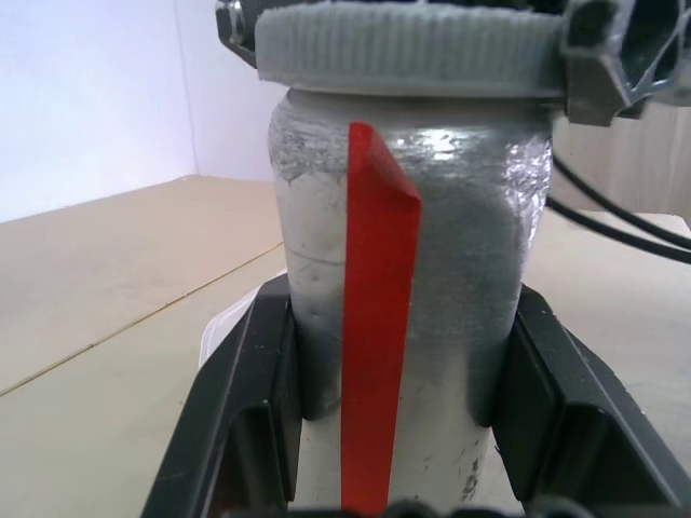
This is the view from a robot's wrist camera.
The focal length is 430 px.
Prompt: Is the gap between the camera and point (75, 389) smaller than 11 centimetres?
Response: no

Prompt: Is the gap between the camera and point (332, 424) smaller than 20 centimetres?
Response: yes

Prompt: Is the gap between the camera and point (272, 363) smaller than 9 centimetres?
Response: yes

Prompt: Is the gap between the camera and point (400, 294) smaller than 3 centimetres?
Response: no

Prompt: Is the gap between the camera and point (502, 337) smaller than 20 centimetres?
Response: yes

